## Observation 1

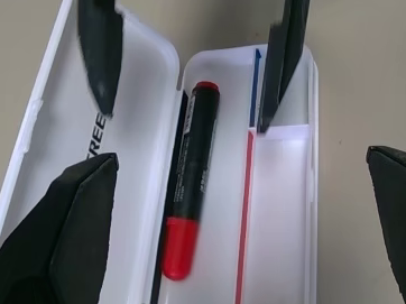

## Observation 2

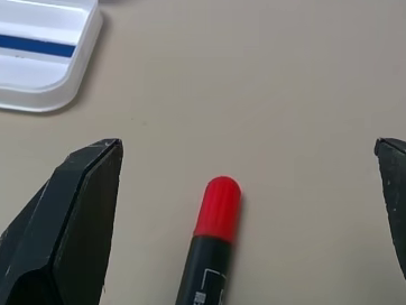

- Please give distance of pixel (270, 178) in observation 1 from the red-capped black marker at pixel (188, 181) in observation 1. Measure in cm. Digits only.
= 4.7
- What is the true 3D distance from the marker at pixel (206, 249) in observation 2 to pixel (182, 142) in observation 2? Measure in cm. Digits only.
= 6.2
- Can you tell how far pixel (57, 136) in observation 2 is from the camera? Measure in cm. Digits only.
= 22.0
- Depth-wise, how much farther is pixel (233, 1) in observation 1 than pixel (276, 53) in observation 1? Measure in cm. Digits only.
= 13.6
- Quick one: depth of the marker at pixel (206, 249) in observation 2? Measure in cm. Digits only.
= 18.1
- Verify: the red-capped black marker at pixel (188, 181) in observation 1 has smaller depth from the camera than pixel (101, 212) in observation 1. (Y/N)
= N.
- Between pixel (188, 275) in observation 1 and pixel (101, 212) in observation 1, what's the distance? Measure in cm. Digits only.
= 14.6
